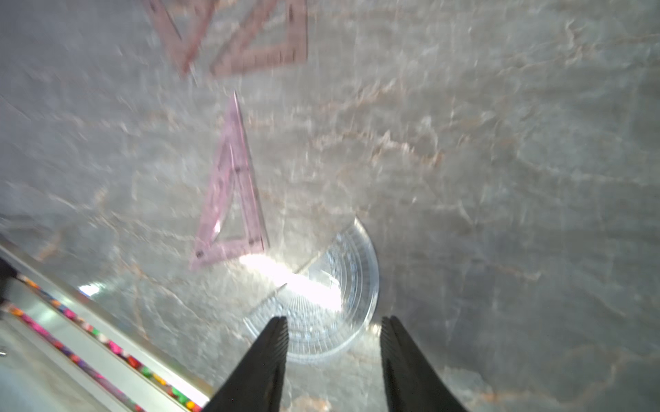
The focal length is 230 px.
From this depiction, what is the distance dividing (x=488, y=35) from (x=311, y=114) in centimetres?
11.6

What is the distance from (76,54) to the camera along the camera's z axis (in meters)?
0.21

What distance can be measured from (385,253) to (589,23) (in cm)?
16.4

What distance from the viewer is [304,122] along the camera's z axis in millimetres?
161

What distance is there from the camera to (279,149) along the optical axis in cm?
16.4

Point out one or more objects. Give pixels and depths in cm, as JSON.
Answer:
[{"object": "bluish protractor", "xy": [356, 271], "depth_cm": 14.8}, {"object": "purplish triangle ruler", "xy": [235, 249], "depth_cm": 16.7}]

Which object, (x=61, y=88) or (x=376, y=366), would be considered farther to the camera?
(x=61, y=88)

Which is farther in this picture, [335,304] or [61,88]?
[61,88]

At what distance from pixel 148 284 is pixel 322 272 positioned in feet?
0.47

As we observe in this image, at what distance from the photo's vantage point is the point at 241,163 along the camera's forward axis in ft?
0.56

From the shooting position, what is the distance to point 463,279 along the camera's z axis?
0.441ft

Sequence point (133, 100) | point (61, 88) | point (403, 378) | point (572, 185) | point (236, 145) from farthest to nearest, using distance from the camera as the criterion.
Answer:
point (61, 88) → point (133, 100) → point (236, 145) → point (572, 185) → point (403, 378)

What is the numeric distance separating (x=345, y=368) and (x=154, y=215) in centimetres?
17.8

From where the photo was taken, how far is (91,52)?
0.21 meters

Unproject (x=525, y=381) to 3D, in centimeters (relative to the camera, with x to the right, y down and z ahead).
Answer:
(10.6, 9.2, 12.6)

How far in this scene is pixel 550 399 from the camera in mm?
123

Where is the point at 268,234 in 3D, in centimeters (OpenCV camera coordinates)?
(-4.3, 2.2, 16.2)

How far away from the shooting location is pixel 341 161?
0.503 ft
